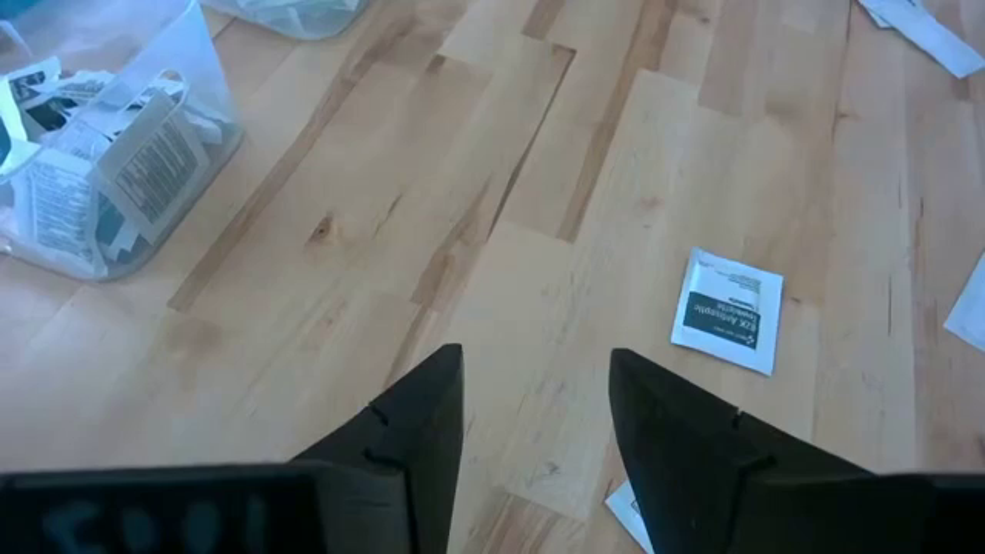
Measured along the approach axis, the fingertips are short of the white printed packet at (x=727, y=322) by 0.130 m.
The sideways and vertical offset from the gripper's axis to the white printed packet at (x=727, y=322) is 0.104 m to the right and 0.048 m down.
